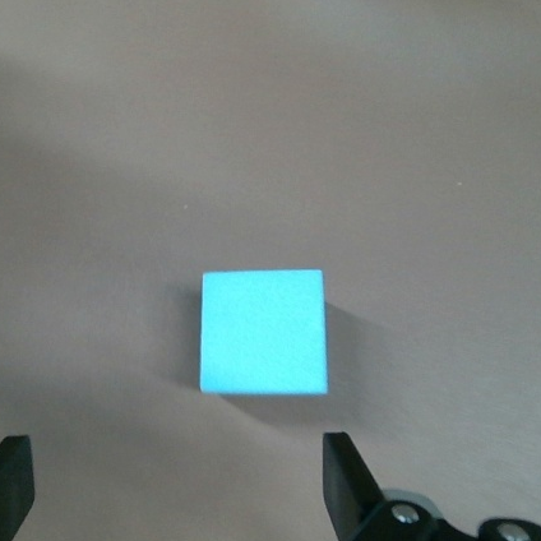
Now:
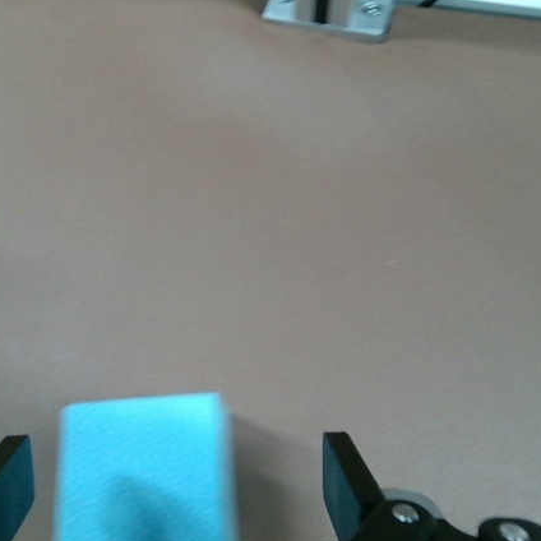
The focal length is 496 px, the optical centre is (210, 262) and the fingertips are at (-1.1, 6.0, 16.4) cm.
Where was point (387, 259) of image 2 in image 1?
[456, 181]
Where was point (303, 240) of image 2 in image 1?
[384, 161]
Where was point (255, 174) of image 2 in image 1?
[345, 101]
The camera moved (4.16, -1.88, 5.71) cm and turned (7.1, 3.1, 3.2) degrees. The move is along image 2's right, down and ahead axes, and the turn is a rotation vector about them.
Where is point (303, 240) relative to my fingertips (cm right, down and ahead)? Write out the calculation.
Match in image 1: (384, 161)
Lens distortion: small
Without the rotation = (384, 161) rotated by (-7.1, -3.1, -3.2) degrees = (348, 216)
Disparity in x = 348 − 303 = 45 px
Pixels from centre = 348 − 210 = 138 px
Depth = (focal length × move right − pixels from centre × move ahead) / disparity = (496 × 4.16 − 138 × 5.71) / 45 = (2063.36 − 787.98) / 45 = 1275.38 / 45 = 28.3 cm
Right of the camera = (x − centre x) × depth / focal length = (303 − 210) × 28.3 / 496 = 5.3 cm
Down from the camera = (y − centre y) × depth / focal length = (240 − 262) × 28.3 / 496 = -1.3 cm
Offset = (right, down, depth) − fingertips = (5.3, -1.3, 28.3) − (-1.1, 6.0, 16.4) = (6.4, -7.3, 11.9) cm
Would the fingertips close on that exact spot? no
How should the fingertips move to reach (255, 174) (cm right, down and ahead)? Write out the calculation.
Match in image 1: (345, 101)
Lens distortion: small
Without the rotation = (345, 101) rotated by (-7.1, -3.1, -3.2) degrees = (306, 162)
Disparity in x = 306 − 255 = 51 px
Pixels from centre = 306 − 210 = 96 px
Depth = (focal length × move right − pixels from centre × move ahead) / disparity = (496 × 4.16 − 96 × 5.71) / 51 = (2063.36 − 548.16) / 51 = 1515.2 / 51 = 29.7 cm
Right of the camera = (x − centre x) × depth / focal length = (255 − 210) × 29.7 / 496 = 2.7 cm
Down from the camera = (y − centre y) × depth / focal length = (174 − 262) × 29.7 / 496 = -5.3 cm
Offset = (right, down, depth) − fingertips = (2.7, -5.3, 29.7) − (-1.1, 6.0, 16.4) = (3.8, -11.3, 13.3) cm
Would the fingertips close on that exact spot? no
